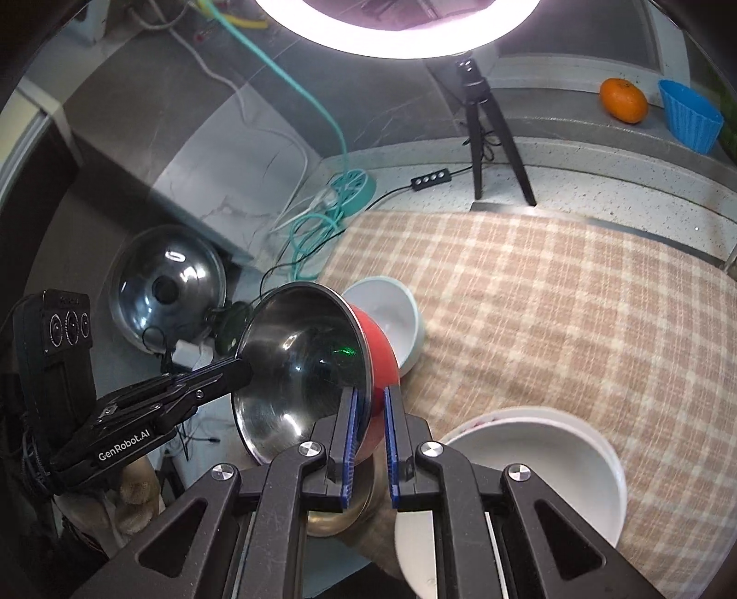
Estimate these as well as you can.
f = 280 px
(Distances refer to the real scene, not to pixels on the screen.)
**Quick check: how far is point (359, 122) from point (200, 397)?**
The real-world distance between point (359, 122) and point (200, 397) is approximately 53.2 cm.

**Point (359, 122) or point (288, 262), which one's closer?**
When point (288, 262) and point (359, 122) are compared by distance to the camera, the closer is point (359, 122).

**Estimate the distance between the camera and point (487, 241).**
The z-distance from the camera to point (487, 241) is 31.2 cm.

**Give me the depth of point (524, 388).**
The distance between the lens and point (524, 388) is 22.7 cm.

**Find how much deeper point (453, 273) is than point (545, 347) in this image.**
The front-to-back separation from point (545, 347) back to point (453, 273) is 8.7 cm.

**Need depth of point (200, 397) from the camera.**
The scene depth at point (200, 397) is 14.3 cm.

